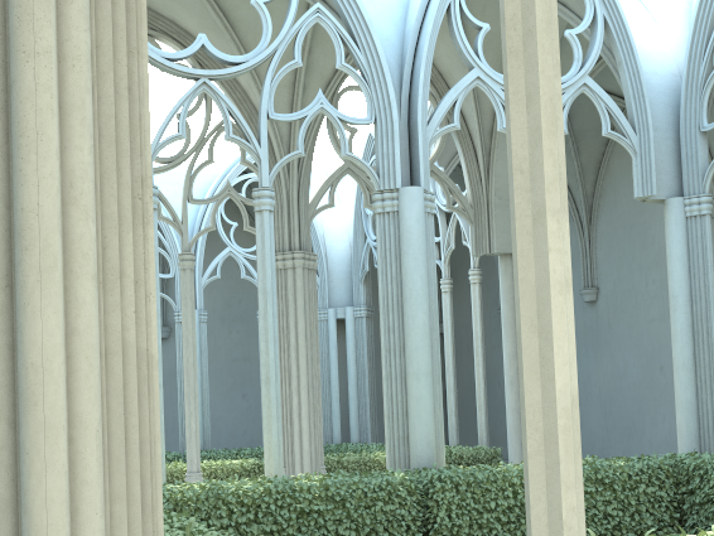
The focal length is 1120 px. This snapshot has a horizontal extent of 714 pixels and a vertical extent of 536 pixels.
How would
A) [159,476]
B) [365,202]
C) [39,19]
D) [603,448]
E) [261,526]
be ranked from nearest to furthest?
[39,19] < [159,476] < [261,526] < [365,202] < [603,448]

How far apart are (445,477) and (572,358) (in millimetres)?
7913

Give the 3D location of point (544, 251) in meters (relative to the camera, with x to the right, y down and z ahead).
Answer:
(0.62, -0.05, 3.72)

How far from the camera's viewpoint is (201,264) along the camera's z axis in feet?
83.2

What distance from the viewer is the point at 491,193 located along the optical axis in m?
18.3

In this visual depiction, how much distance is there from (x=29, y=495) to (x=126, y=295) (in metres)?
0.65

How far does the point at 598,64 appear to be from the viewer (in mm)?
18213

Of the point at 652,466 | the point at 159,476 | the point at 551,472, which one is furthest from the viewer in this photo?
the point at 652,466

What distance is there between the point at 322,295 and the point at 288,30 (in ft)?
45.7

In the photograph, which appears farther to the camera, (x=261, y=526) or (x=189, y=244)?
(x=189, y=244)

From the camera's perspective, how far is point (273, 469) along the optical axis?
11.9 m

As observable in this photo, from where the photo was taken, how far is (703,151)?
1401 centimetres

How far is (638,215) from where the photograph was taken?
22.6 metres

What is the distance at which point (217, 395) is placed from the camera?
29.3 meters

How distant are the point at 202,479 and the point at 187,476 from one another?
0.23 metres

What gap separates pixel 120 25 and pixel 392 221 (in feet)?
31.0

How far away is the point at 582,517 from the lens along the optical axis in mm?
3689

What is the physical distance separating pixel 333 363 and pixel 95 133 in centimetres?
2273

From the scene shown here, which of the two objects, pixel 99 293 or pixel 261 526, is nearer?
pixel 99 293

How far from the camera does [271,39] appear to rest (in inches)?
649

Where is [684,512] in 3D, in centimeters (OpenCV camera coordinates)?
(370, 277, 1255)

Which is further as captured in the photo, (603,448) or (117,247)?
(603,448)

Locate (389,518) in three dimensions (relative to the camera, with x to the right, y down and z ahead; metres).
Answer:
(0.33, 2.55, 11.23)
